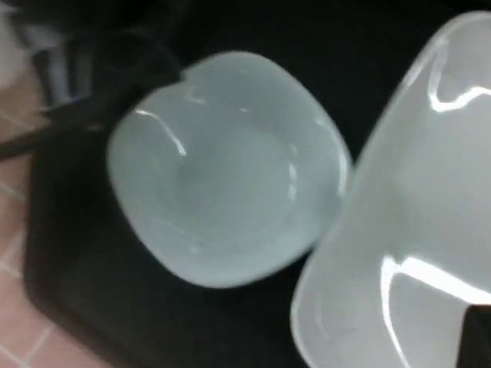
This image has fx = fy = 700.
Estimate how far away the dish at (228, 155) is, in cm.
39.9
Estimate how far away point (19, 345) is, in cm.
40.0
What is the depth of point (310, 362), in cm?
36.6
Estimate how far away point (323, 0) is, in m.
0.446
